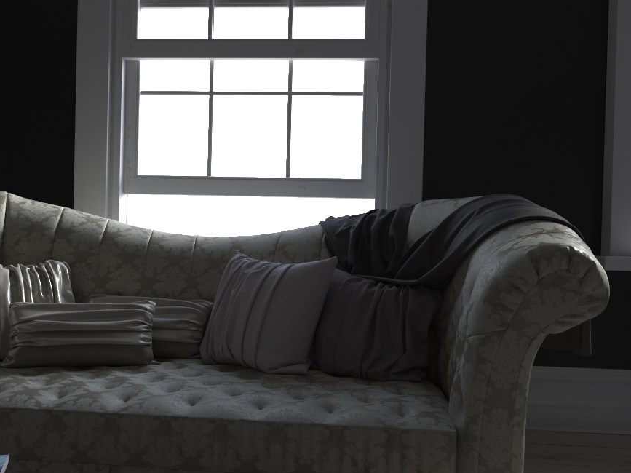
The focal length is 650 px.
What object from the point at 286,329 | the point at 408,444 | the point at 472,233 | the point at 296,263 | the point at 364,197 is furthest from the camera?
the point at 364,197

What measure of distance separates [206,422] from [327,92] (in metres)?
2.10

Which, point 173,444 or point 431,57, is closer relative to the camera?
point 173,444

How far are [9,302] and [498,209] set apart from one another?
1867 mm

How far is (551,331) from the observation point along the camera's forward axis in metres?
1.72

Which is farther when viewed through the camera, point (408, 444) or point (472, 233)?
point (472, 233)

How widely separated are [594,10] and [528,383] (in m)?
2.41

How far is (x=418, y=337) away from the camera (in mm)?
2317

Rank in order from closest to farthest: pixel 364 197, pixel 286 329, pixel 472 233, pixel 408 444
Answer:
pixel 408 444
pixel 472 233
pixel 286 329
pixel 364 197

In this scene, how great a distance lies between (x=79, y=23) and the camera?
3476 mm

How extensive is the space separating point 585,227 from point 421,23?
1.35m

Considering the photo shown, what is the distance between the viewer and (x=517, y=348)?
1.73m

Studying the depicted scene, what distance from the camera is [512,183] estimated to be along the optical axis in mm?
3381

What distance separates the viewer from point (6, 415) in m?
1.90

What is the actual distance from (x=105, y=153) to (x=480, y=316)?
7.83 ft

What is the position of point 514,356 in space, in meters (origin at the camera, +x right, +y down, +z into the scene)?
(0.54, 0.33, 1.73)

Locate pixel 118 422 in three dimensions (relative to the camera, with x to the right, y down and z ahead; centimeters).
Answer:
(-57, 54, 186)

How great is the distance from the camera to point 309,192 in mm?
3424

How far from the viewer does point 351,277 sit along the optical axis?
2499 millimetres

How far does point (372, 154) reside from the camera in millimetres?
3396

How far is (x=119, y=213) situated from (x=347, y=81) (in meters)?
1.41

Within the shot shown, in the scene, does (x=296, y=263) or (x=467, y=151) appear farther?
(x=467, y=151)

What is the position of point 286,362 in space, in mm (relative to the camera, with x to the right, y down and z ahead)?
(-106, 457, 2336)
